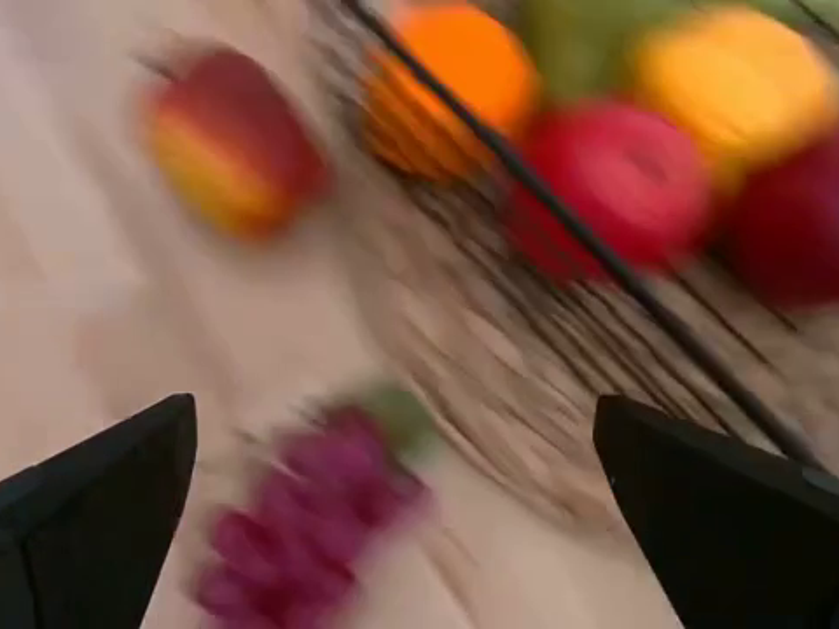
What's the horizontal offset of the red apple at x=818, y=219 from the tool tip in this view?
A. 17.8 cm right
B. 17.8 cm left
A
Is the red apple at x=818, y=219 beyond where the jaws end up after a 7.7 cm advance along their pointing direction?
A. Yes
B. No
A
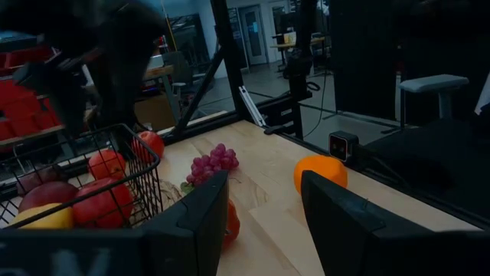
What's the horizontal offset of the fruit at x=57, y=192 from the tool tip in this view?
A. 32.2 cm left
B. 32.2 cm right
A
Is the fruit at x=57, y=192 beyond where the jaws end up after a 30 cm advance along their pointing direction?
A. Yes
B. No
B
